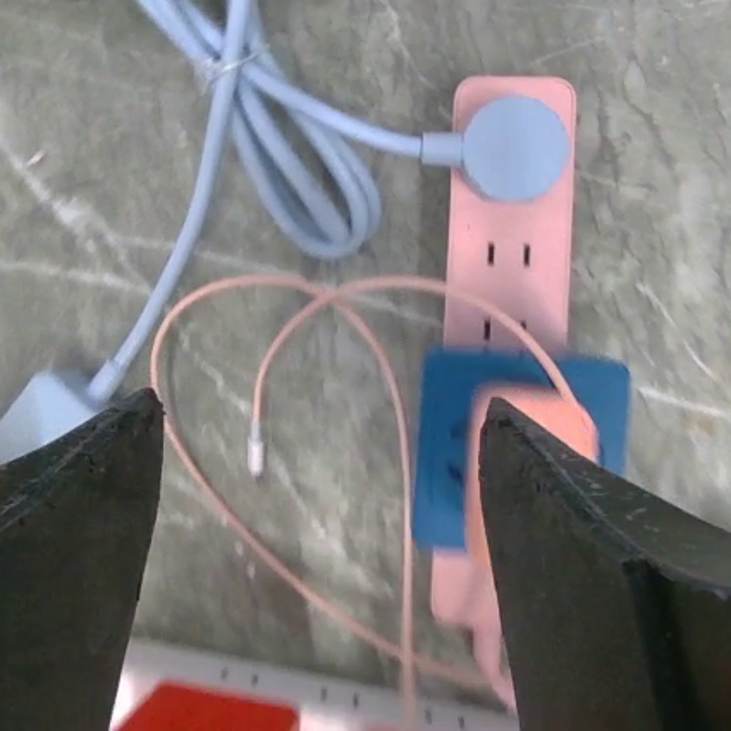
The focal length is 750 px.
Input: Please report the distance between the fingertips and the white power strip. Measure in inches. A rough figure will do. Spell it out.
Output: Nine inches
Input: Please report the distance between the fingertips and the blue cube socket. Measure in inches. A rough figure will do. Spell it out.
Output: Four inches
